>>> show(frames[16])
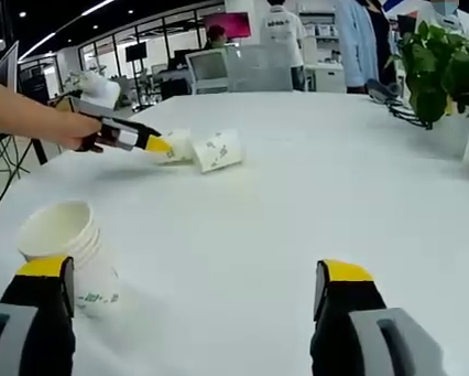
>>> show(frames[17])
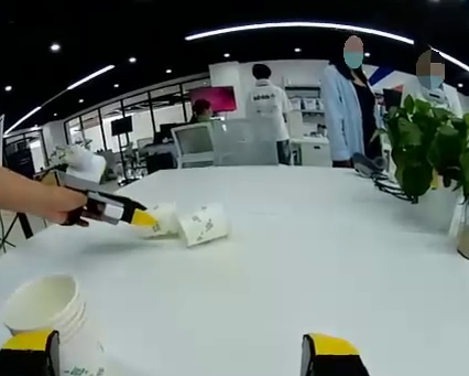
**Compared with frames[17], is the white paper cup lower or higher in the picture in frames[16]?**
higher

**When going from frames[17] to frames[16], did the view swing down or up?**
down

